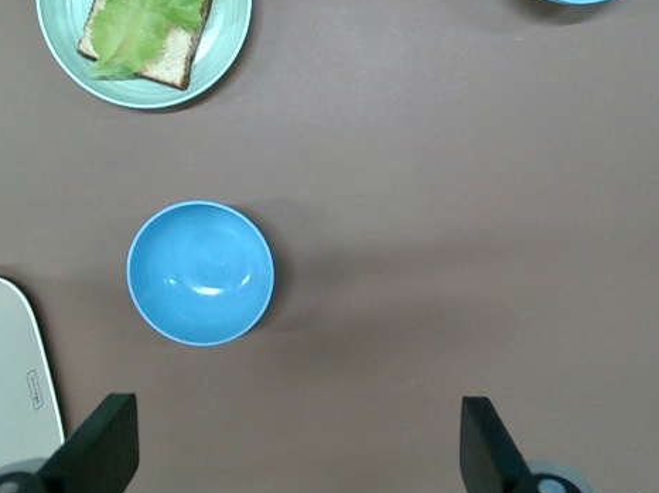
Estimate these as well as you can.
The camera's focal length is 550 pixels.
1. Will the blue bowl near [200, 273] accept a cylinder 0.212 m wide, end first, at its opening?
no
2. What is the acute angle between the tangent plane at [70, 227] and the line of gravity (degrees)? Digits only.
90
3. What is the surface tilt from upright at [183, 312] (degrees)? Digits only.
37
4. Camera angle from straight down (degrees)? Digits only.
11
